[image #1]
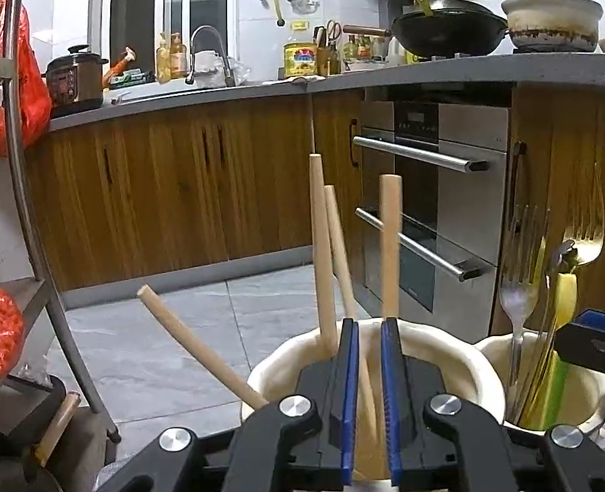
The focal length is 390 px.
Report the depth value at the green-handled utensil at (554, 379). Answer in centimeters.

Close to 15.4 centimetres.

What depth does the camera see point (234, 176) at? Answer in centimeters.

Looks like 149.7 centimetres.

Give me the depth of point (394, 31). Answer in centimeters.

Estimated at 102.5 centimetres.

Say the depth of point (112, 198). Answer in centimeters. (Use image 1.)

About 137.3 centimetres from the camera.

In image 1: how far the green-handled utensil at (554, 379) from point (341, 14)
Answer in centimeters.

About 193.6 centimetres apart.

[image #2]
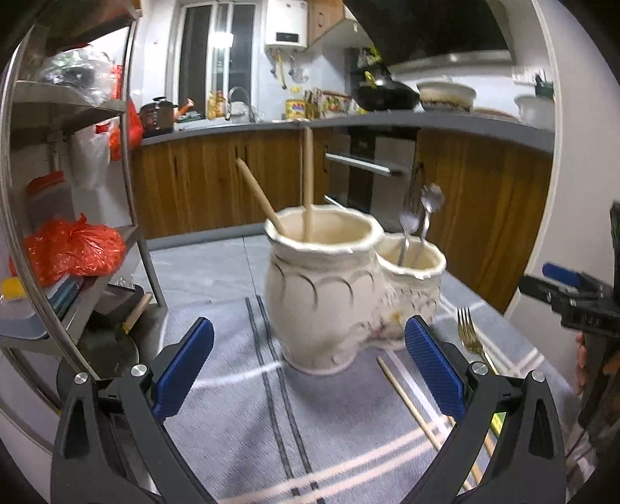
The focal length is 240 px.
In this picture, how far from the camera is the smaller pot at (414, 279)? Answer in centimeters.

Roughly 17.9 centimetres from the viewpoint.

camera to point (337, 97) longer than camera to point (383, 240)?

yes

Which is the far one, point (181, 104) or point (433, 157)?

Point (181, 104) sits farther back.

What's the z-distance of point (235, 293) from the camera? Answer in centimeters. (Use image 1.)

About 154.1 centimetres.

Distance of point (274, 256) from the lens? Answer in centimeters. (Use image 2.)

Depth: 16.4 centimetres.

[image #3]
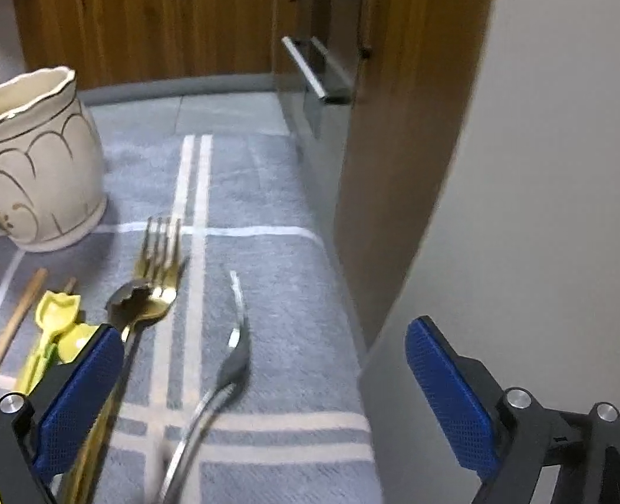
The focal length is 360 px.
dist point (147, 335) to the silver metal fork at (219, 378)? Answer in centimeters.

It's about 4.4 centimetres.

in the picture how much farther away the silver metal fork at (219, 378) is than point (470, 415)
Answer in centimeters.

Depth difference is 7.7 centimetres.

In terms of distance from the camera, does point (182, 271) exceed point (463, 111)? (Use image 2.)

yes

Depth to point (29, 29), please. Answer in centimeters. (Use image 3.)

Roughly 102.0 centimetres from the viewpoint.

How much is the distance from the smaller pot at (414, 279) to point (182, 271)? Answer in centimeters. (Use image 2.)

Straight line: 136.2 centimetres.

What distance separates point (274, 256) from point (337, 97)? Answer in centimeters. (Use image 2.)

~185.9 centimetres

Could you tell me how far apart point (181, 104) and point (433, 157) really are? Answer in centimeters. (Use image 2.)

approx 208.2 centimetres

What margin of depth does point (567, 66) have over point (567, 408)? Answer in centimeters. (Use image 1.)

Around 21.4 centimetres deeper.

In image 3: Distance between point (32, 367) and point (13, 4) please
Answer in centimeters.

I'd say 178.2 centimetres.

